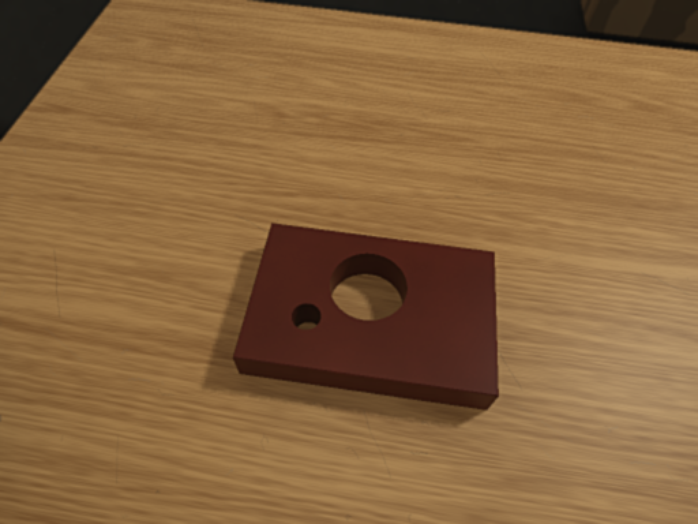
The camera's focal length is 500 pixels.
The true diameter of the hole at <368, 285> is 3.9 centimetres.
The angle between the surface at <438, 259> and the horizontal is 0°.
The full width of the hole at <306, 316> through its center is 1.4 centimetres.
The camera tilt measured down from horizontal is 56°.
